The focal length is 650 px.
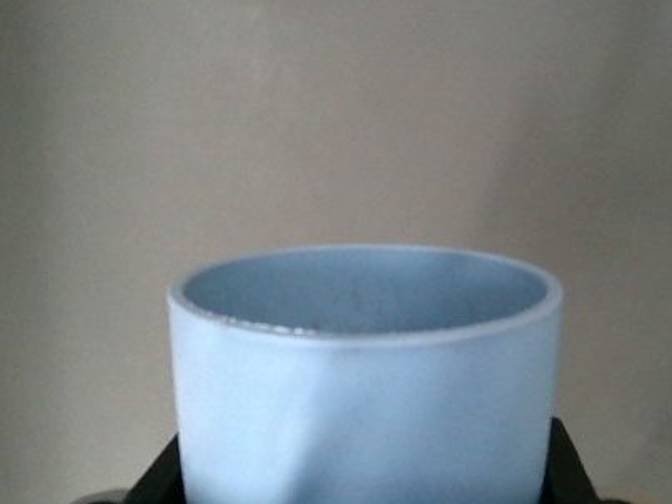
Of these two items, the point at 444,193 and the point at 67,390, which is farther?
the point at 67,390

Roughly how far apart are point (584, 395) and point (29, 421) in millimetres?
653

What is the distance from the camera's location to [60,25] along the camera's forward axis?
0.506 meters

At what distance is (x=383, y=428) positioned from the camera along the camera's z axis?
10.1 centimetres

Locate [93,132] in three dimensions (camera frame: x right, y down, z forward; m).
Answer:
(-0.202, -0.102, 0.560)

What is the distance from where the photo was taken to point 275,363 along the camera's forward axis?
0.102 metres

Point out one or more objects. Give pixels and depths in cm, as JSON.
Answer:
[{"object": "cup", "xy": [365, 421], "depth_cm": 10.1}]

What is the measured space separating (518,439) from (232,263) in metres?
0.082

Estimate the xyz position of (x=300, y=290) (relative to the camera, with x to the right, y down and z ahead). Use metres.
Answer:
(-0.009, 0.010, 0.178)

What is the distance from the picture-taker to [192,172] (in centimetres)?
56.7

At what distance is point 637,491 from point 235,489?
2.475 feet

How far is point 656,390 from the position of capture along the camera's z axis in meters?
0.627

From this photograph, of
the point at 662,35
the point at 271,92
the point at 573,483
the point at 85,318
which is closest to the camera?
the point at 573,483

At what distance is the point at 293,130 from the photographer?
20.63 inches

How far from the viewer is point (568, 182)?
50.8 centimetres

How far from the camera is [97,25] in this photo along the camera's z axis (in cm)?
50.0

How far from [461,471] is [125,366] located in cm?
68.3

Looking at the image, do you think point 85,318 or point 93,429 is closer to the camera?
point 85,318
